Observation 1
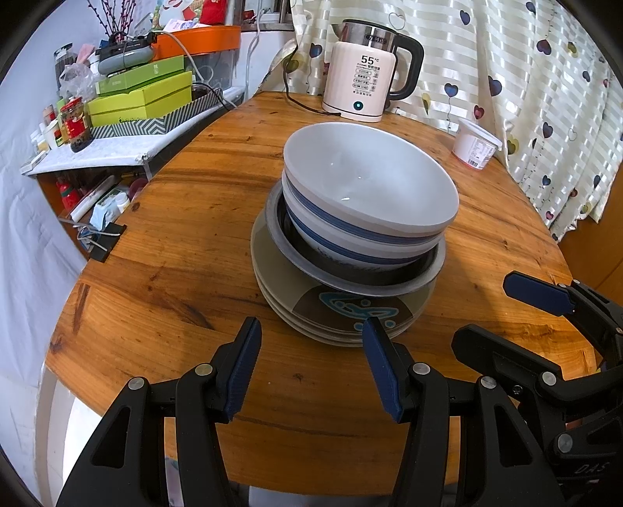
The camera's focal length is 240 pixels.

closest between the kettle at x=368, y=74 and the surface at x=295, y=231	surface at x=295, y=231
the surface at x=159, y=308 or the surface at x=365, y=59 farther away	surface at x=365, y=59
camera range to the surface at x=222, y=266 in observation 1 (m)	0.192
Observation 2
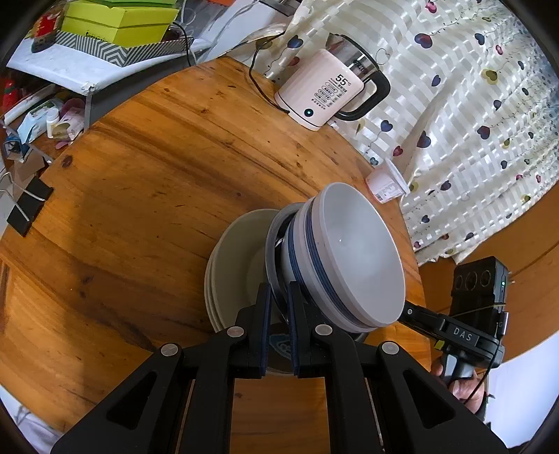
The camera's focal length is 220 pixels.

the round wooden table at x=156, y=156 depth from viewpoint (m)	0.184
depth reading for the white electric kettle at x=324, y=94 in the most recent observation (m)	0.382
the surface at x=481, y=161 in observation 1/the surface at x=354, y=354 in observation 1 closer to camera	surface at x=354, y=354 in observation 1
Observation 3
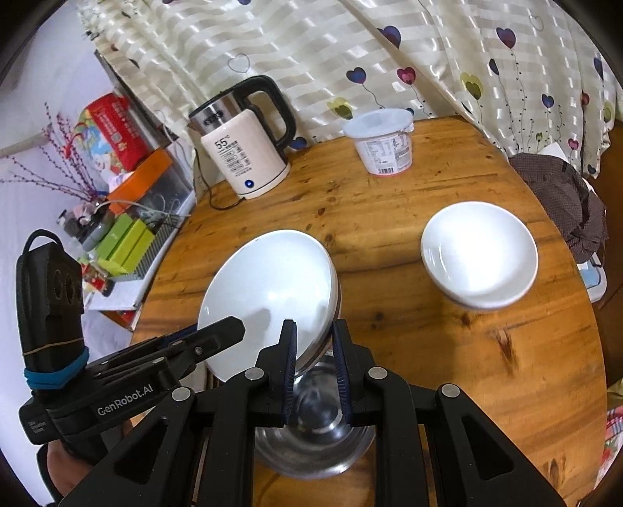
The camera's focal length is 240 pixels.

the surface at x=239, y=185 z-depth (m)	0.487
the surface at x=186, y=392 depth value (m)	0.065
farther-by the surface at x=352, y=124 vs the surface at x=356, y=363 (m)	0.259
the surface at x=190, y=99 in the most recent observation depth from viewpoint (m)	0.463
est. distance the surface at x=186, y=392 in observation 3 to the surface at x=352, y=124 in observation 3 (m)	0.407
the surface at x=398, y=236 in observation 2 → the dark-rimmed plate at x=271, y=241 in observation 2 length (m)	0.523
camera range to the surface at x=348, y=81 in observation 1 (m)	0.385
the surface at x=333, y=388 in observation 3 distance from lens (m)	0.202
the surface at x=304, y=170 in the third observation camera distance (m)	0.486
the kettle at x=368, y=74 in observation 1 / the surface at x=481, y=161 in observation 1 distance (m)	0.305
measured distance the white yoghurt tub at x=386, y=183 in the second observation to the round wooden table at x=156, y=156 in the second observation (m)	0.505
